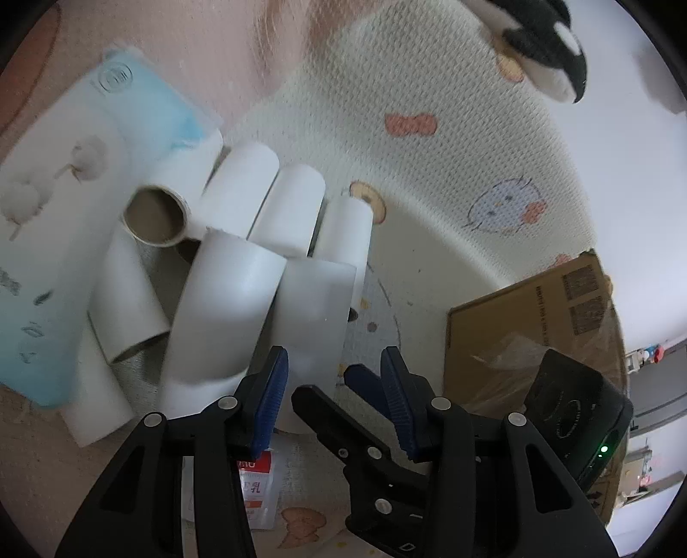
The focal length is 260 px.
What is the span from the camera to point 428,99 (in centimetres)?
21.5

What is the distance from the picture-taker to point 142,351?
0.124 m

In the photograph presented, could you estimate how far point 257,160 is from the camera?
0.569 feet

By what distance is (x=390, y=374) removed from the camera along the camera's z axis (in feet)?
0.322

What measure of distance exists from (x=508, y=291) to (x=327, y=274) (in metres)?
0.206

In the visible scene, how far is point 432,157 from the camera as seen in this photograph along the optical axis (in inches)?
11.02

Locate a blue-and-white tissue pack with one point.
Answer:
(65,215)

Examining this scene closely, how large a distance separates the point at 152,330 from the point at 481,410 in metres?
0.262

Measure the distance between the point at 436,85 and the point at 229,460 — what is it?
31.5cm

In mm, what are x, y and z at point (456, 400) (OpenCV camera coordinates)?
(120, 117, 231)

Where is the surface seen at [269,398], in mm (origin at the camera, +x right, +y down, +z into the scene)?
(-24, 40, 84)

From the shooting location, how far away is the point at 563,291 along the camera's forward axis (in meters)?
0.174

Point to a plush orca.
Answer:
[541,47]

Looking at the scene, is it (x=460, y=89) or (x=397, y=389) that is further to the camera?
(x=460, y=89)

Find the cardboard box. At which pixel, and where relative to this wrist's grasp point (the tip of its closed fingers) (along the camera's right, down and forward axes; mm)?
[537, 335], offset (177, 10, 52)

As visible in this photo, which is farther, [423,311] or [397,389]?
[423,311]

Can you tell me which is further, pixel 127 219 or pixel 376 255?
pixel 376 255

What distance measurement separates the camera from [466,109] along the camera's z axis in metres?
0.211

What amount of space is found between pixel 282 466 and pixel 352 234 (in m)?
0.179

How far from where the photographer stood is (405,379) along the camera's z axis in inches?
3.56
